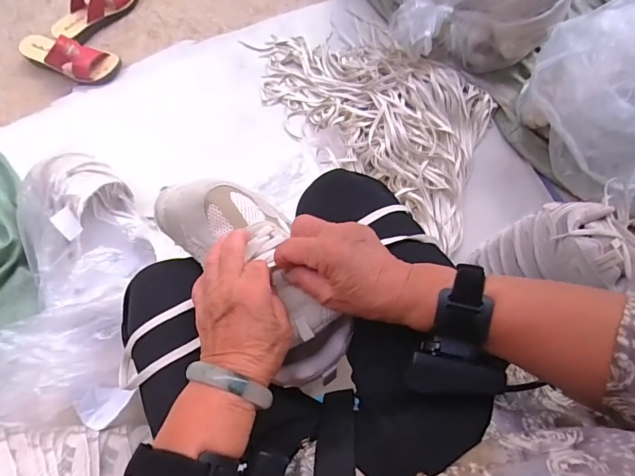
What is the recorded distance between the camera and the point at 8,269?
0.79 m

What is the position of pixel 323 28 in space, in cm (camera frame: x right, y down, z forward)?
(1.4, -51.5, 99.4)

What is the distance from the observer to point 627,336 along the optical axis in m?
0.24

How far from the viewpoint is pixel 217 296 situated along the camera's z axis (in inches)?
12.36

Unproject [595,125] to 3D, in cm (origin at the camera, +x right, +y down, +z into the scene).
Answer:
(52.9, -21.5, 77.5)

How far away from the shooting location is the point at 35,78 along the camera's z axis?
0.96 metres

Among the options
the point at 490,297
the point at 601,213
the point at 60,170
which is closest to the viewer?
the point at 490,297

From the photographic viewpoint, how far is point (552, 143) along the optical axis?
0.85 metres

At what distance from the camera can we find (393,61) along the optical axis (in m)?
0.91

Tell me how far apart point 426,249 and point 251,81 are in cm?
70.6

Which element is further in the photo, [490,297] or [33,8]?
[33,8]

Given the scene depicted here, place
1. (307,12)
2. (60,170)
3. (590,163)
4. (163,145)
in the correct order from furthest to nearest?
(307,12)
(163,145)
(590,163)
(60,170)

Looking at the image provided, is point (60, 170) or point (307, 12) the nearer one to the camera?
point (60, 170)

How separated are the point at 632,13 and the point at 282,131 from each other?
74.7 cm

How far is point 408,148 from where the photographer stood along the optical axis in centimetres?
83.0

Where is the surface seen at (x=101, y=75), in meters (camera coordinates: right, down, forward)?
(-0.499, -0.376, 0.937)

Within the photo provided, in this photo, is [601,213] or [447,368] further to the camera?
[601,213]

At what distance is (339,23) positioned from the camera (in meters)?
1.00

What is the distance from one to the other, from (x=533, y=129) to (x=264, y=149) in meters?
0.59

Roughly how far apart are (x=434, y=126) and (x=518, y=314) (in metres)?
0.67

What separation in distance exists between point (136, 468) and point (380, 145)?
0.71 meters

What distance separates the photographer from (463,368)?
0.978ft

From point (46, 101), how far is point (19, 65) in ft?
0.47
